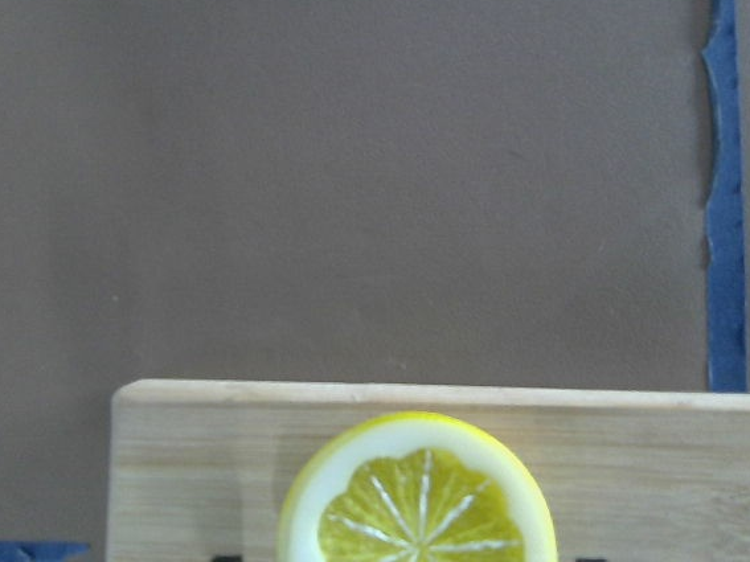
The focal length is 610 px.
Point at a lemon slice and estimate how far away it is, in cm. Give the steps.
Pixel: (413, 485)
Edge pixels: (292, 487), (537, 487)
Span in the image = 537 − 292 = 245 px
Physical span ≈ 5.3 cm
Distance from the camera = focal length × physical span ÷ span in the image = 610 × 5.3 ÷ 245 = 13.2 cm
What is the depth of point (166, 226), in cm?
17.8
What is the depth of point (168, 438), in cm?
15.8
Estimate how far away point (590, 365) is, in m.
0.167
